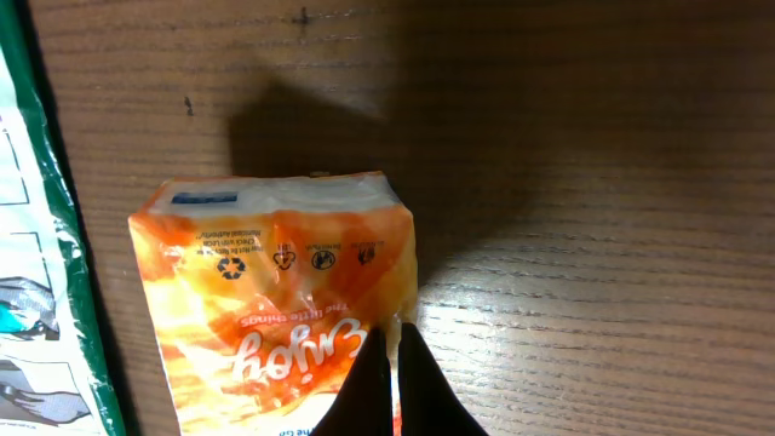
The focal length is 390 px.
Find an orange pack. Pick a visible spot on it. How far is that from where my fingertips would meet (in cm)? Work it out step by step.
Where the fingertips would meet: at (383, 360), depth ≈ 9.5 cm
Orange pack: at (279, 262), depth ≈ 8.0 cm
Forward = object depth - fingertip depth = 8.0 - 9.5 = -1.5 cm
Right of the fingertips ≈ -2.1 cm
Down from the fingertips ≈ -2.6 cm
Distance = √(forward² + right² + down²) = √((-1.5)² + (-2.1)² + (-2.6)²) = 3.7 cm
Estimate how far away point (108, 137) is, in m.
0.108
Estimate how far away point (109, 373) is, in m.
0.148
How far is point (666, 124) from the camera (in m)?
0.080
